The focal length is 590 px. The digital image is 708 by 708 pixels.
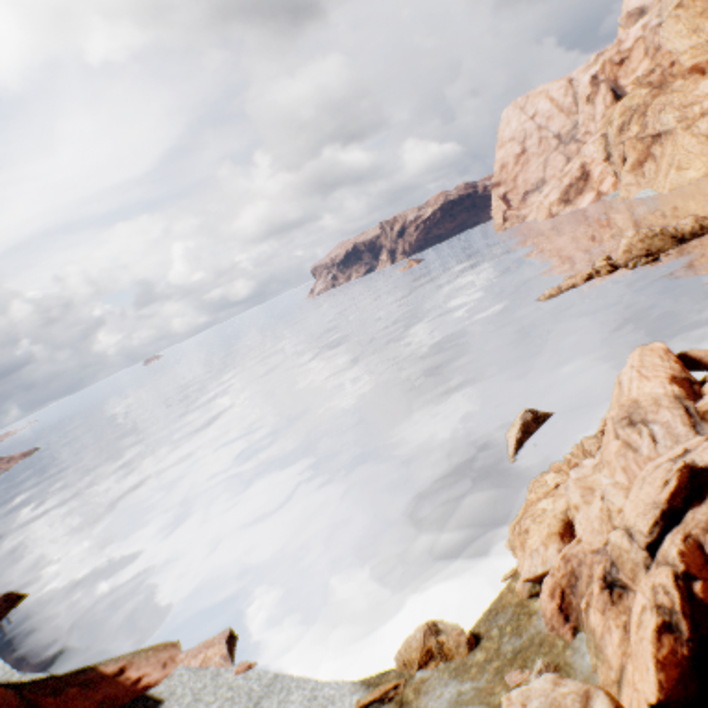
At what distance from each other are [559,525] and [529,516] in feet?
5.62

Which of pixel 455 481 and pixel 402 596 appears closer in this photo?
pixel 402 596

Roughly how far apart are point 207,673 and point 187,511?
22.2m

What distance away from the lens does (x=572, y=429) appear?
27.4 meters

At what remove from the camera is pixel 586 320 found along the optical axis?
41720 millimetres

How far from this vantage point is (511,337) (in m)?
47.2

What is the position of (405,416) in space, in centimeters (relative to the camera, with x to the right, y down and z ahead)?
(367, 416, 4081)

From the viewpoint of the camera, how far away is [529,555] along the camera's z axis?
17.0 m

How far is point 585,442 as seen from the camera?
17.8 meters

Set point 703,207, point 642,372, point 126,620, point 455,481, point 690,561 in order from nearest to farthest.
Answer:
point 690,561
point 642,372
point 455,481
point 126,620
point 703,207

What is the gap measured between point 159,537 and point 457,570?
26.3 metres

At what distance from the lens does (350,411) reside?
4881 cm

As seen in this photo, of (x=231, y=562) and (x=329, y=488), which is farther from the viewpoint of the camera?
(x=329, y=488)

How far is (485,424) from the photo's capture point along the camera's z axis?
3302 centimetres

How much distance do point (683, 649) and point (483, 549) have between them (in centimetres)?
1162

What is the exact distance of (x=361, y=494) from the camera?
106ft

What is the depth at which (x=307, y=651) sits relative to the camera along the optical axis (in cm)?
2170

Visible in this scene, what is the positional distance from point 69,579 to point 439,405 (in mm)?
27428

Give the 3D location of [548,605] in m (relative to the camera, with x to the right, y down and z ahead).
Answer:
(4.97, 6.31, 15.31)

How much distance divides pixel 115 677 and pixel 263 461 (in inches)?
931

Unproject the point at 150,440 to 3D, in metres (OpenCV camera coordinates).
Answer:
(-27.09, 11.34, 82.67)

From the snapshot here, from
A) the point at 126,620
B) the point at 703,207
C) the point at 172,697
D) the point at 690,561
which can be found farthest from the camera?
the point at 703,207

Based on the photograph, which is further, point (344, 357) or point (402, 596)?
point (344, 357)
